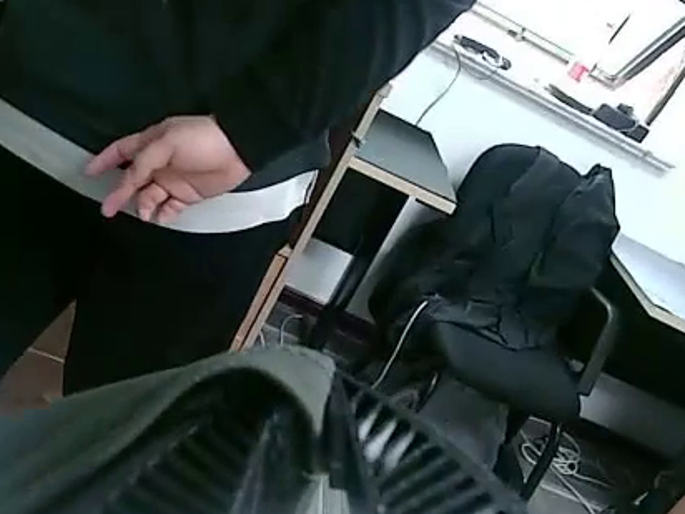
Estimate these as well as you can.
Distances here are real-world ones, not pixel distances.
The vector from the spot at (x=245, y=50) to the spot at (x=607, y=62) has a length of 2.08 m.
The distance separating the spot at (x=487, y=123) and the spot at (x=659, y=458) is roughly 1.26 m.
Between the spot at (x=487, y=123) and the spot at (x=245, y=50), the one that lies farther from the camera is the spot at (x=487, y=123).
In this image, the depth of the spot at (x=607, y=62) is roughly 2.50 m.
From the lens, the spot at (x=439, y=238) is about 2.19 m away.
